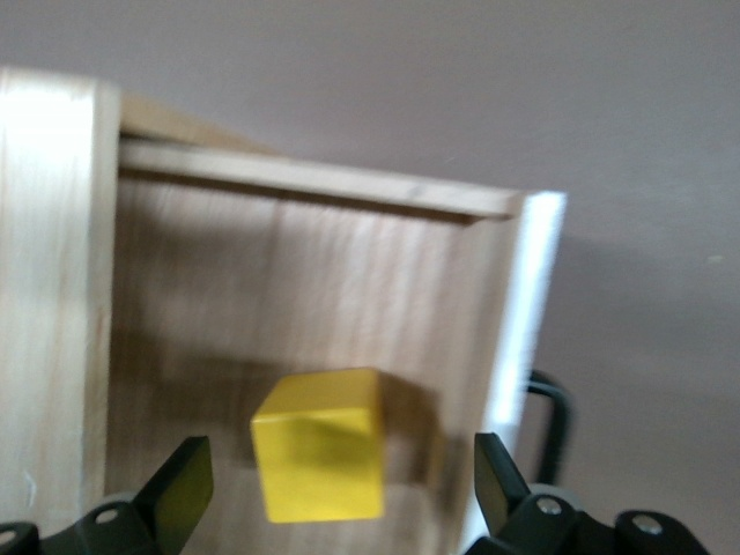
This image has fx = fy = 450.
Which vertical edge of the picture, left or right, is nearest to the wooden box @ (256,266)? Left
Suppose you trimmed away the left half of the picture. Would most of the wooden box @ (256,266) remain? No
